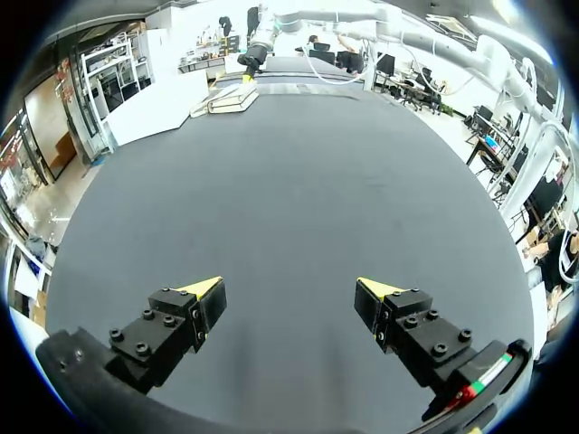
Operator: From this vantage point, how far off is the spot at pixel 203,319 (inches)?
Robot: 3.2
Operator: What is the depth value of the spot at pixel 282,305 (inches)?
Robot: 8.6
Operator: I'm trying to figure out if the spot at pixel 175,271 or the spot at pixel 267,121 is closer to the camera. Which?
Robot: spot at pixel 175,271
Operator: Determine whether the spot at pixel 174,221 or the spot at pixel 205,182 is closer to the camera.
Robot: spot at pixel 174,221
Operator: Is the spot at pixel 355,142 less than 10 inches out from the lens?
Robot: no
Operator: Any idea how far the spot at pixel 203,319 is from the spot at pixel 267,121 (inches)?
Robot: 21.7
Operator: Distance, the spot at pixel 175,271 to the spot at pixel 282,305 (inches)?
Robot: 6.4
